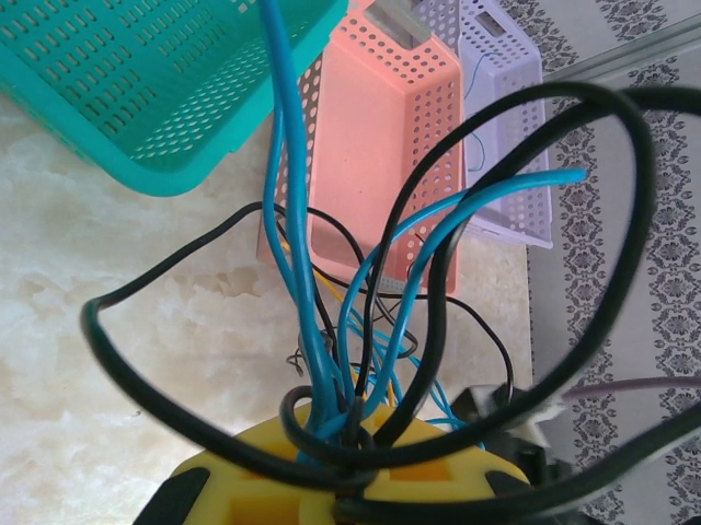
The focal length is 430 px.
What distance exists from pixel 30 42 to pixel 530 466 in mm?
391

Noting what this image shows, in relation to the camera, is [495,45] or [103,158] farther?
[495,45]

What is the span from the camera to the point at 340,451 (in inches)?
2.63

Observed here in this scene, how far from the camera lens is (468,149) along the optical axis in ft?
2.189

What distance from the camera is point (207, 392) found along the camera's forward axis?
34.2cm

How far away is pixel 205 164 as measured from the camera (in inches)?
9.68

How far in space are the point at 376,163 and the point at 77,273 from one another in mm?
335

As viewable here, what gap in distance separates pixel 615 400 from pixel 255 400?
2.143 ft

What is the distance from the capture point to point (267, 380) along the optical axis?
15.03 inches

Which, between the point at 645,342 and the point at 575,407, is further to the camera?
the point at 575,407

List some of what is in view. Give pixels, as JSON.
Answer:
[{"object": "cables", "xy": [319, 383]}]

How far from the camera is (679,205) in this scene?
27.29 inches

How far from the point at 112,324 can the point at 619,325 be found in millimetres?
772

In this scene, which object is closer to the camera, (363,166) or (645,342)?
(363,166)

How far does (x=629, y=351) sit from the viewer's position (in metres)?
0.718

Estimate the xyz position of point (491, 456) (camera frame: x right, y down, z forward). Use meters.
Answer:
(0.024, 0.030, 0.068)

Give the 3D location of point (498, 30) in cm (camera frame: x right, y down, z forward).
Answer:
(23.7, -35.9, 64.9)

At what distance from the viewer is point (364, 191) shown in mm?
490
